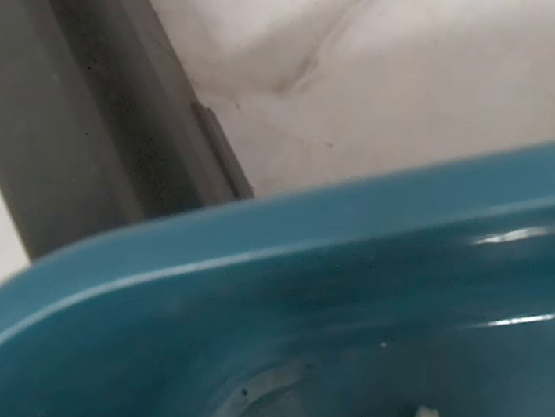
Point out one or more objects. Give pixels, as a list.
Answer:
- dark teal tub (64,382)

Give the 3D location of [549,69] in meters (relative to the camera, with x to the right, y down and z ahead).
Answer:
(0.058, -0.027, 0.111)

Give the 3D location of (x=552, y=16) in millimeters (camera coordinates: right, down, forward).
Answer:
(59, -37, 113)

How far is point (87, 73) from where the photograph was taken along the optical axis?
94 mm

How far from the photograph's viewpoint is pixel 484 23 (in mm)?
116

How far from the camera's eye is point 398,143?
0.382 ft

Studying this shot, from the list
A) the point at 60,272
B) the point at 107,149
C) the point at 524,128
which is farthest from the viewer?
the point at 524,128

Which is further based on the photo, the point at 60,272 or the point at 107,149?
the point at 107,149

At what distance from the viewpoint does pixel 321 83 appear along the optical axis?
12.3cm

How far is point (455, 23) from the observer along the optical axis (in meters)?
0.12

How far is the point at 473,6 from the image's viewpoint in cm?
11.7

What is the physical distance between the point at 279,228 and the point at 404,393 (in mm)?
66

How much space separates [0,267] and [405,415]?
4.02 inches

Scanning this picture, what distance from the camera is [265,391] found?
108 mm

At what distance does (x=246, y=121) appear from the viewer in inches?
4.94

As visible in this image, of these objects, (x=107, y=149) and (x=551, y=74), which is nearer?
(x=107, y=149)

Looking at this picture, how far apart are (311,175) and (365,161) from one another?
0.48 inches

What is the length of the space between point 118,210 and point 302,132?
2.02 inches
